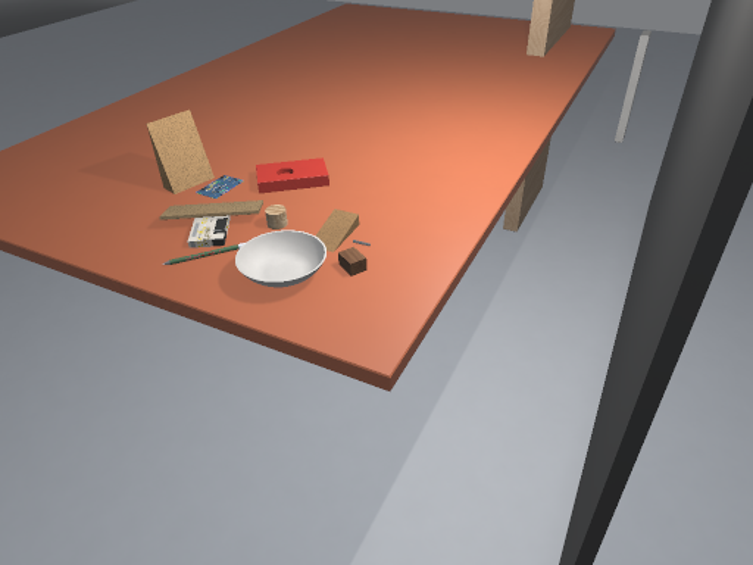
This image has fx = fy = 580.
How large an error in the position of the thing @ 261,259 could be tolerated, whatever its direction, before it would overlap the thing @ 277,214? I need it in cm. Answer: 6.4 cm
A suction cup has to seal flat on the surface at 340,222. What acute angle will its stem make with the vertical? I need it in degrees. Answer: 13°
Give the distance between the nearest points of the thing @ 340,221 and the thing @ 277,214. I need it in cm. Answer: 7.0 cm
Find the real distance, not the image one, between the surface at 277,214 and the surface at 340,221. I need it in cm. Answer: 11.2 cm
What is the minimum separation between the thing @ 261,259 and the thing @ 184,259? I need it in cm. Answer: 4.2 cm
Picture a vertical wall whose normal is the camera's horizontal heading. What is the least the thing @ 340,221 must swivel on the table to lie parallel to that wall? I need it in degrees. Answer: 64°
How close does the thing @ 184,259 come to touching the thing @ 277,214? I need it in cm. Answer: 6.5 cm
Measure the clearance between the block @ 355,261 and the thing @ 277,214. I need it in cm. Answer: 15.7 cm
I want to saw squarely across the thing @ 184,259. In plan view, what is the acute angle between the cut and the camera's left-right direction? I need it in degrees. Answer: 68°
